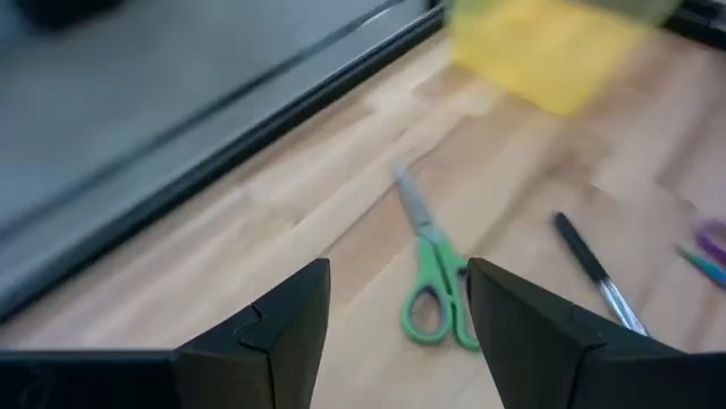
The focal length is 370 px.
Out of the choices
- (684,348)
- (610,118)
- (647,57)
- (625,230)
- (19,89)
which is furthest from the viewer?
(19,89)

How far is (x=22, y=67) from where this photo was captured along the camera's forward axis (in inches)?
72.09

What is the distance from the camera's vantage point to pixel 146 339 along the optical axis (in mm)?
285

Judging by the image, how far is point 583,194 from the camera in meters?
0.354

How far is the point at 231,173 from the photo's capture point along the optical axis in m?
0.374

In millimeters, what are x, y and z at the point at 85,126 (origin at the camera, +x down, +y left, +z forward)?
(-357, 1236, 1600)

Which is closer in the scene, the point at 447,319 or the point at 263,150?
the point at 447,319

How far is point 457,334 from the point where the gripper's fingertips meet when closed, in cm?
19.4

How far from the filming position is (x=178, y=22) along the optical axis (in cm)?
204.0

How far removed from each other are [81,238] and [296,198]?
0.625ft

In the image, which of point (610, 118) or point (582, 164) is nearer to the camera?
point (582, 164)

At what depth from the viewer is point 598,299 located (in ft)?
0.977

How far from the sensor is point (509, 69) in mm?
418

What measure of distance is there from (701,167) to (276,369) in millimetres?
478

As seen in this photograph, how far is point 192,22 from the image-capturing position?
6.693 ft

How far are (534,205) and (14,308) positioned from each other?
0.457 metres

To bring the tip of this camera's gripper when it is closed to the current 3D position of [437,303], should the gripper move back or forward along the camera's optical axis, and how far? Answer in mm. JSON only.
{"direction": "forward", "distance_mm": 187}

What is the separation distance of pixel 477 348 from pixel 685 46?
513 mm

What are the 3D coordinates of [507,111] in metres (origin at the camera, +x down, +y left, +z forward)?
(-0.110, -0.162, 0.418)

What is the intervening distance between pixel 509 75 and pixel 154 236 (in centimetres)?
41.2

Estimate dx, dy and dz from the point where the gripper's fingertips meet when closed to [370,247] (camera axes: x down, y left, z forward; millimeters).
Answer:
(16, 6, 217)

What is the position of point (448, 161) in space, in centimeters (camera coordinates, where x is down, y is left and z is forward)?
(-4.7, -8.5, 37.9)

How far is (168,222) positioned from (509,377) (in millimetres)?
341

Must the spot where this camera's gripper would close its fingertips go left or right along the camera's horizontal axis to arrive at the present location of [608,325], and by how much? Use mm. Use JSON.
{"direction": "right", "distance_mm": 34}

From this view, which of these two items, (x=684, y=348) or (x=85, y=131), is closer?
(x=684, y=348)

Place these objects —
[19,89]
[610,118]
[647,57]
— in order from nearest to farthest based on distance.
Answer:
[610,118] → [647,57] → [19,89]

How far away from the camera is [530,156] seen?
0.383 m
